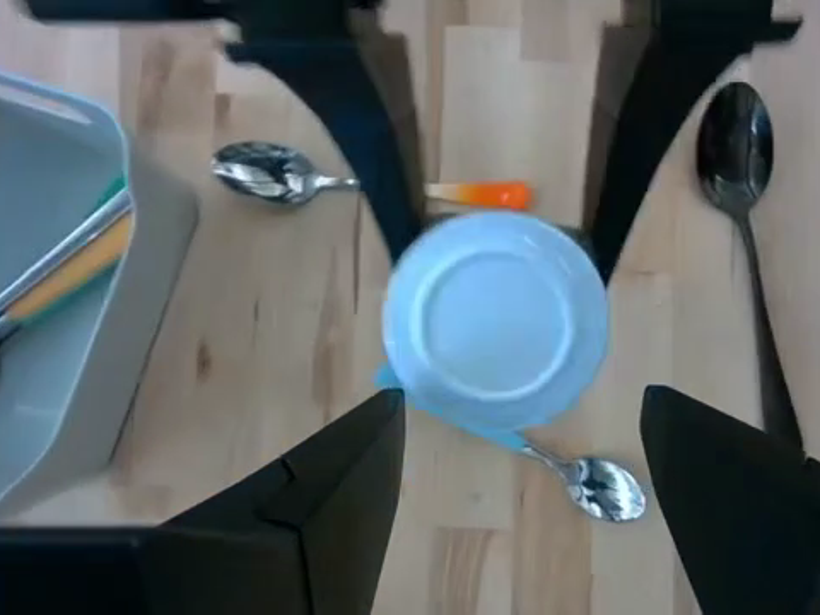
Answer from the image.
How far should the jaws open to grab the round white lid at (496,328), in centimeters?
4.5 cm, roughly.

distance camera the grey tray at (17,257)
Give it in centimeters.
Around 30.3 cm.

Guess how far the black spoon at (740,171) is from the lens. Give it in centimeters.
It's 29.4 cm away.

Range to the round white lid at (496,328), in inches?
It's 4.3 in away.

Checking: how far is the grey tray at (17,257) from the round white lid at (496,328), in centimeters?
Around 32.4 cm.

